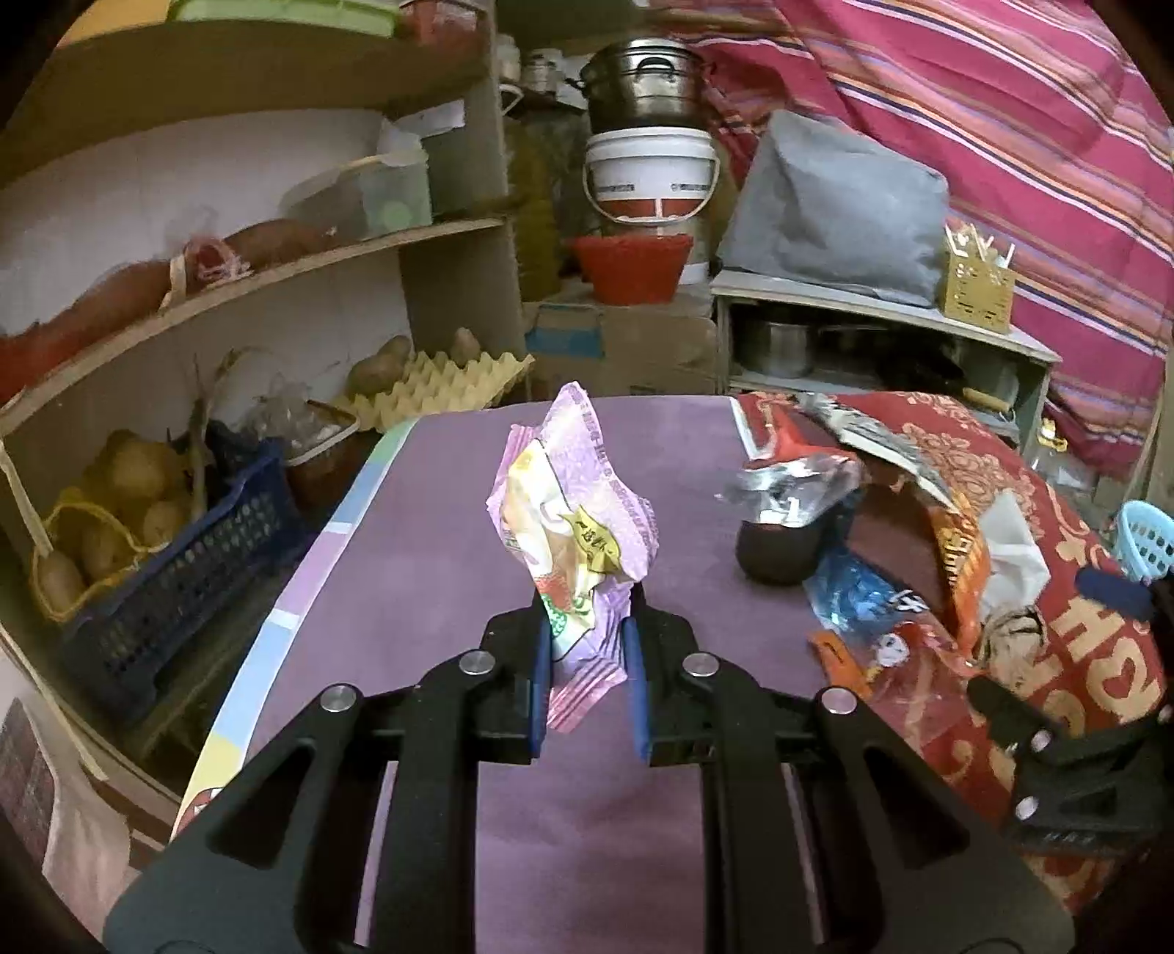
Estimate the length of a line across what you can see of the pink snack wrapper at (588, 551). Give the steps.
Physical size ≈ 3.2 cm
Edges: (528, 568), (657, 532)
Size in the image = √((657 - 528)² + (568 - 532)²) = 134 px
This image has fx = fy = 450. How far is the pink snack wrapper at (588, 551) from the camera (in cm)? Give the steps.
Distance from the camera = focal length × physical size / size in the image = 450 × 3.2 / 134 = 10.7 cm
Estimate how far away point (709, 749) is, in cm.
6.0
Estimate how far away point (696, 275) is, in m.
0.932
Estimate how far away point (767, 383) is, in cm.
85.9
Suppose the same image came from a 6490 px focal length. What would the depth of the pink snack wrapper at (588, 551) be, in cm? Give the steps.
Distance from the camera = focal length × physical size / size in the image = 6490 × 3.2 / 134 = 155.0 cm
